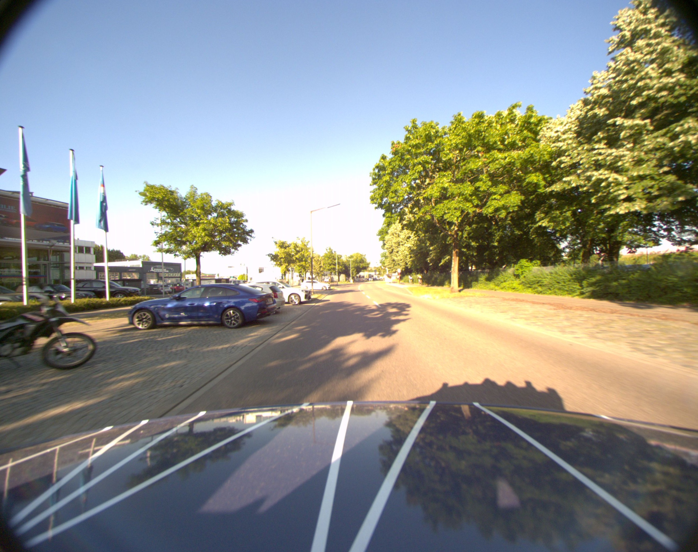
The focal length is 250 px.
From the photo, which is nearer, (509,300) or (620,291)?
(620,291)

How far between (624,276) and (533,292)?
491 centimetres

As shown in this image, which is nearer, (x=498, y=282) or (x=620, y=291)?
(x=620, y=291)

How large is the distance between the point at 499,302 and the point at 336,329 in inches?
464

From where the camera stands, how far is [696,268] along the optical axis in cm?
992

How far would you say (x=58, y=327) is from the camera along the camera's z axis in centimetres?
441

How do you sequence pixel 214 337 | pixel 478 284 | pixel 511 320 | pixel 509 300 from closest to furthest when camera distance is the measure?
pixel 214 337 → pixel 511 320 → pixel 509 300 → pixel 478 284

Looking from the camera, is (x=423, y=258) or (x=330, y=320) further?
(x=423, y=258)

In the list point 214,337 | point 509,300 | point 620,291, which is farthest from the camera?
point 509,300

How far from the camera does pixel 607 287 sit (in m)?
11.8

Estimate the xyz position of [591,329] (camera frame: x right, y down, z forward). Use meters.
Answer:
(7.38, 1.56, 7.50)

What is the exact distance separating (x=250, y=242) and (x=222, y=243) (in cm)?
271

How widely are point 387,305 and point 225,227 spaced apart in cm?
1145

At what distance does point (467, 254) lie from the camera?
1056 inches

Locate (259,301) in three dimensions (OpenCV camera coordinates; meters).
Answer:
(-3.01, 0.77, 8.15)

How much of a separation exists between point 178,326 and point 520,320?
12.1m

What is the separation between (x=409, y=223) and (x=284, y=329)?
56.5 ft

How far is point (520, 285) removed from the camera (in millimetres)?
18262

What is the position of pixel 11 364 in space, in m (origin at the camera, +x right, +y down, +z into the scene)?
(-5.57, 1.40, 4.04)

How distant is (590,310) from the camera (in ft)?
34.8

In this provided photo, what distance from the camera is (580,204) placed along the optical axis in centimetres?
1730

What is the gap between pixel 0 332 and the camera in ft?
13.5

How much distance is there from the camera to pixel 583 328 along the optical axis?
762 centimetres
